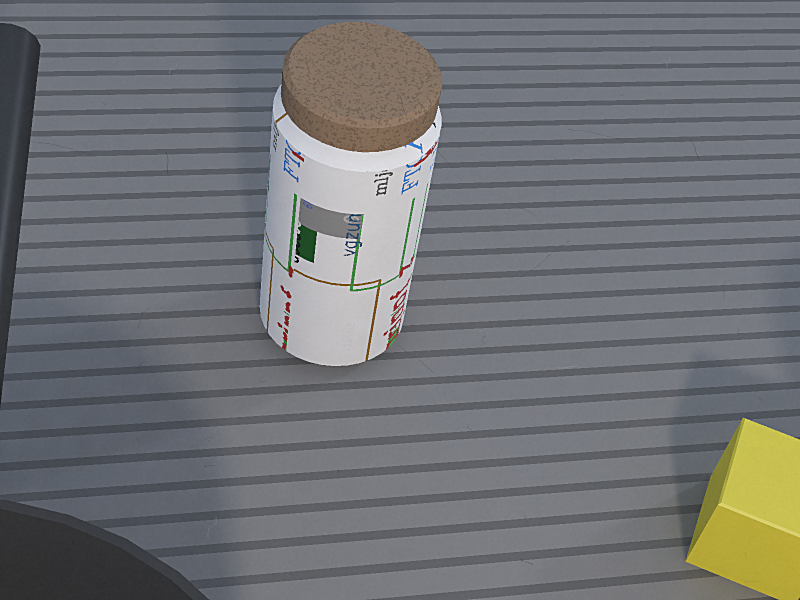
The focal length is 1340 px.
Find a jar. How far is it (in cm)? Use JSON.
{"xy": [347, 190], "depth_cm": 46.7}
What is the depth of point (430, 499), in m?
0.515
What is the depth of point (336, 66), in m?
0.464
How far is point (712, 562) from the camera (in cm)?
50.4
